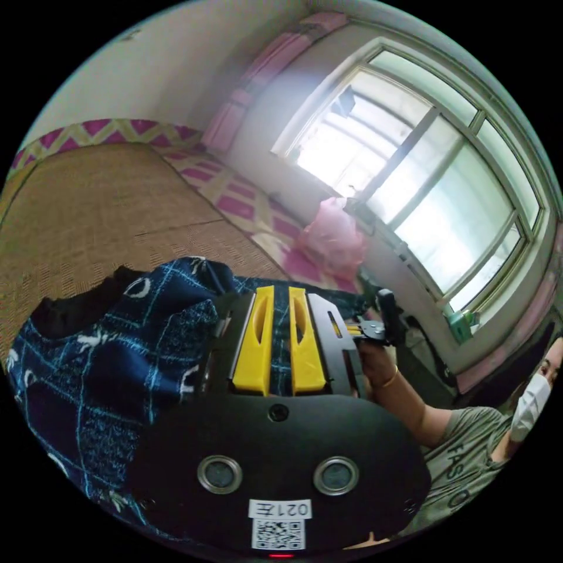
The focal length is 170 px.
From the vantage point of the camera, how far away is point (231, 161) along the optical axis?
4.525 feet

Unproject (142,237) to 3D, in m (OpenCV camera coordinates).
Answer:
(-0.483, -0.169, 0.421)

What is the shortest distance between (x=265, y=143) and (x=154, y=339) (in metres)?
1.754

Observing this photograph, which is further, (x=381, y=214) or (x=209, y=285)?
(x=381, y=214)

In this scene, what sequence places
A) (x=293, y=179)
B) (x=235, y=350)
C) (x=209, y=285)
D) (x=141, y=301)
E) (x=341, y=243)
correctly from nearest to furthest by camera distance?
(x=235, y=350) < (x=141, y=301) < (x=209, y=285) < (x=341, y=243) < (x=293, y=179)

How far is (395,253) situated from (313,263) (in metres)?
0.822

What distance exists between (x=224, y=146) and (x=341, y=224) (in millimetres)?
1497

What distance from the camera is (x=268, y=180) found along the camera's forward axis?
4.499 feet

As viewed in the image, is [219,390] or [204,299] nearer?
[219,390]

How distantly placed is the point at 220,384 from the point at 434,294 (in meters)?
1.762

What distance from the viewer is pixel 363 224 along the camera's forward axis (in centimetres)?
124.8

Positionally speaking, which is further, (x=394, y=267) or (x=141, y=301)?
(x=394, y=267)

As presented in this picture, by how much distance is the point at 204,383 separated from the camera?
0.196 feet

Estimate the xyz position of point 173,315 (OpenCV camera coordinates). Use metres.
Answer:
(-0.244, 0.062, 0.311)

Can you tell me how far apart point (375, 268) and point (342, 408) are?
1452 mm

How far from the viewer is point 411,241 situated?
1192 millimetres

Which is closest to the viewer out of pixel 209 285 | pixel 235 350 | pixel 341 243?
pixel 235 350

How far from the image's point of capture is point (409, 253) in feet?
3.879

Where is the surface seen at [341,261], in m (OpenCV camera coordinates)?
(0.343, -0.158, 0.986)

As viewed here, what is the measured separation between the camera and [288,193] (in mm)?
1362

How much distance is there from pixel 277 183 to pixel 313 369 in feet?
5.363

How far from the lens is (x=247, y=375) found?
2.53 inches

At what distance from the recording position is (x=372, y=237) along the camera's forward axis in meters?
1.232
